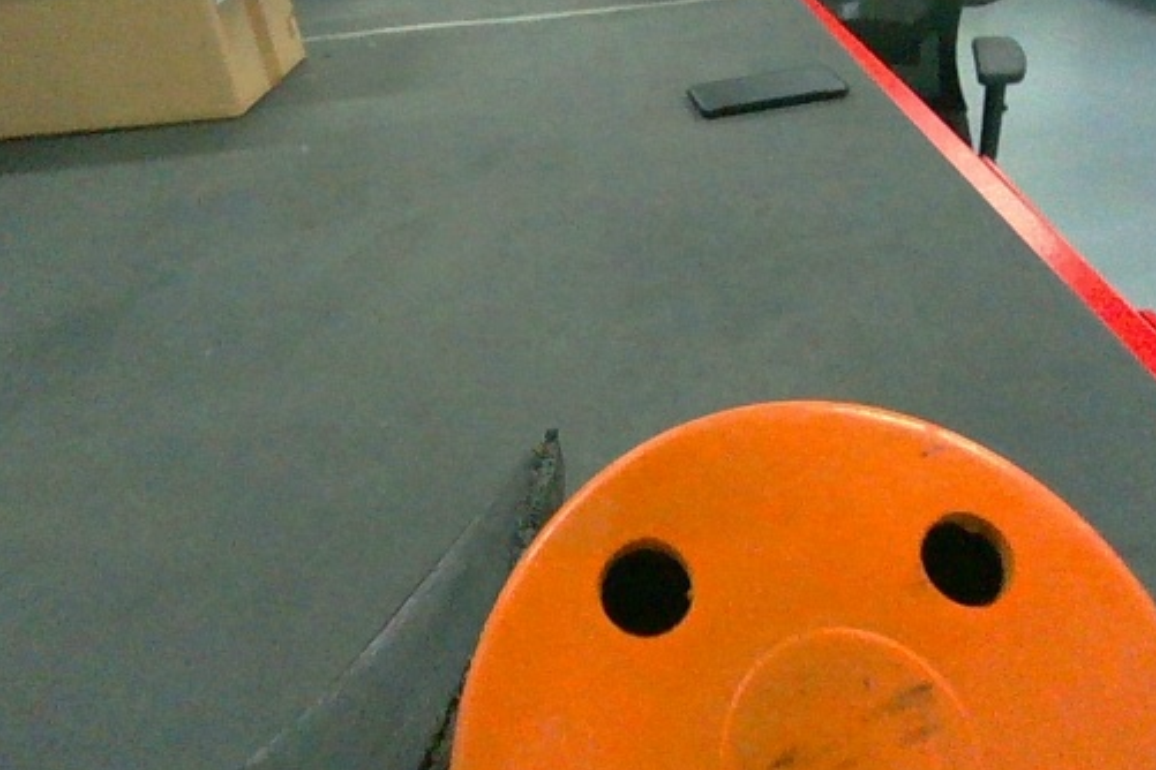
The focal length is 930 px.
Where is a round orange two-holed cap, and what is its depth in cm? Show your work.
Position in the image: (801, 600)
Opposite edges: (499, 599), (1150, 599)
Span in the image = 1150 - 499 = 651 px
Real span ≈ 5.3 cm
Distance from the camera = focal length · real span / span in the image = 930 · 5.3 / 651 = 7.6 cm
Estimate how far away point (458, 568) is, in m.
0.085
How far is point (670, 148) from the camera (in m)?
0.946
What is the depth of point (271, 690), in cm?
41.5
